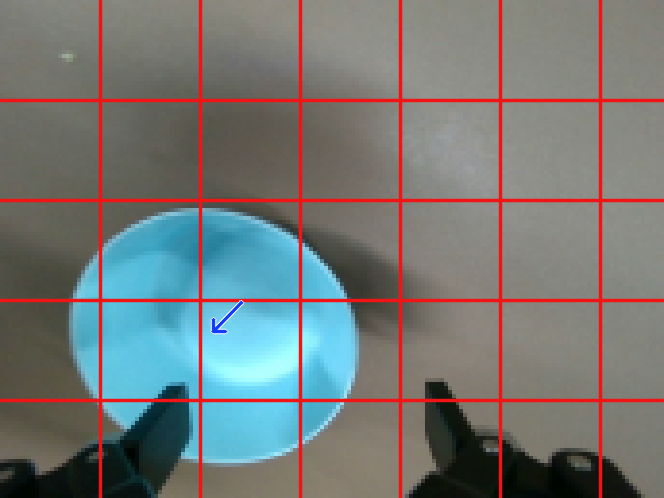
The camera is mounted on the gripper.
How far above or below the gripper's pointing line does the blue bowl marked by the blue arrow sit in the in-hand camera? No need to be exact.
1 cm up

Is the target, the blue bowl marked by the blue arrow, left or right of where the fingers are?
Left

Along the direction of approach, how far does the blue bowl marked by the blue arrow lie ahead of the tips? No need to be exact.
~5 cm

